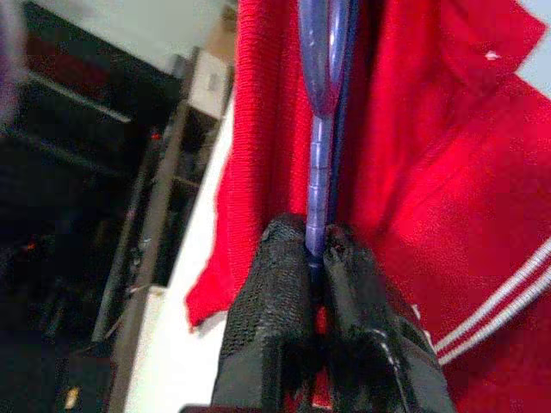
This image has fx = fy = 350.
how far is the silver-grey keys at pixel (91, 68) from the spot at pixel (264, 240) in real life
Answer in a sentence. The camera can't see the silver-grey keys from here.
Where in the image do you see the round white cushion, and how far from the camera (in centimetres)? There isn't a round white cushion in this view.
